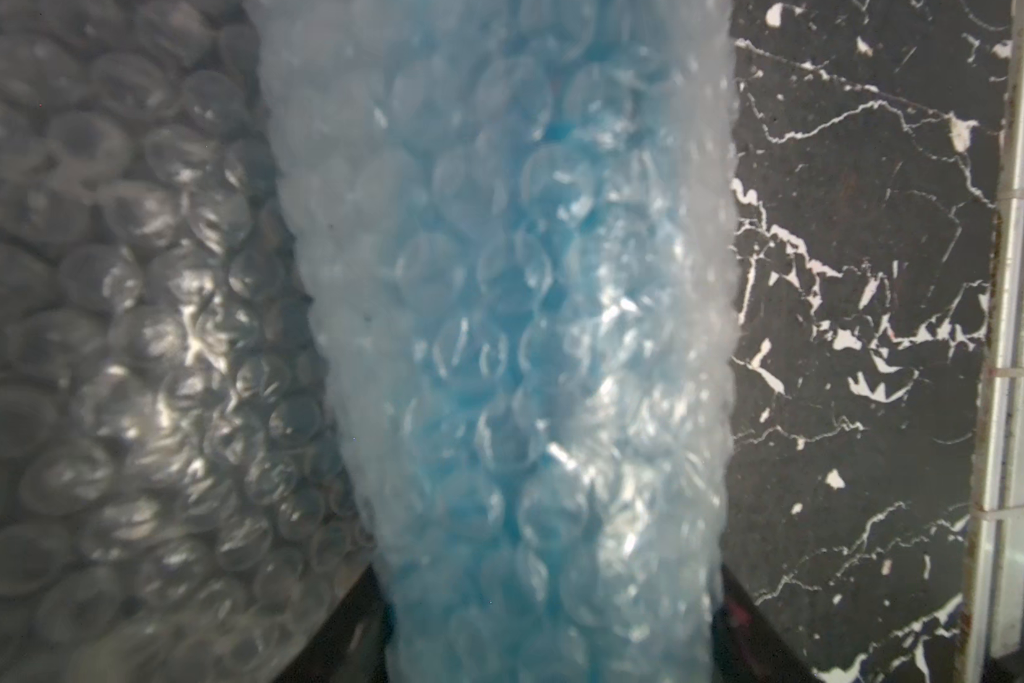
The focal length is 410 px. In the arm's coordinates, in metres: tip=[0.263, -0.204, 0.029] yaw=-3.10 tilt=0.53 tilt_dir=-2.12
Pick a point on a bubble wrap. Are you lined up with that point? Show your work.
Bubble wrap: at (172, 545)
Where the gripper would land: (528, 503)
Error right in the picture: about -0.076 m
Error up in the picture: about 0.005 m (as if seen from straight overhead; perspective puts the point's pixel below the landing spot)
Picture right, in the arm's axes = (cos(yaw), sin(yaw)) = (cos(-3.10), sin(-3.10)) = (-0.999, -0.042)
Picture up, in the arm's axes = (-sin(yaw), cos(yaw)) = (0.042, -0.999)
Move = error right * picture right + error up * picture up = -0.076 * (-0.999, -0.042) + 0.005 * (0.042, -0.999) = (0.076, -0.002) m
Goal = tip + move = (0.263, -0.204) + (0.076, -0.002) = (0.339, -0.206) m
Distance to move = sqrt(0.076^2 + (-0.002)^2) = 0.076 m
Lined up (within 0.02 m)? 0.076 >= 0.02, so no
